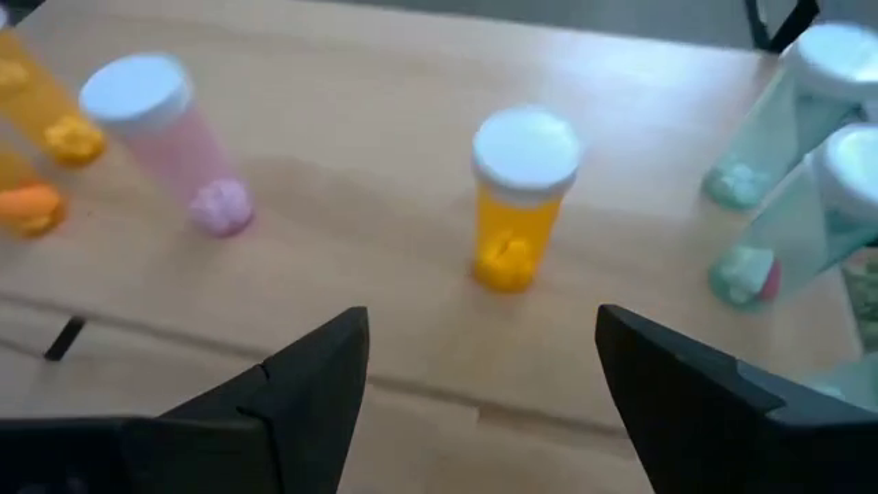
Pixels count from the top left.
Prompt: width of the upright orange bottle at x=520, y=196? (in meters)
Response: 0.022 m.

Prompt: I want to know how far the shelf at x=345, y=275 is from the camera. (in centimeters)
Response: 16.1 cm.

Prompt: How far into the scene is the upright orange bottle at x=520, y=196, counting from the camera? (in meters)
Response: 0.103 m.

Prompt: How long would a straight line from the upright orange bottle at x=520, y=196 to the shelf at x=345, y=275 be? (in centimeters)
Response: 8.1 cm.

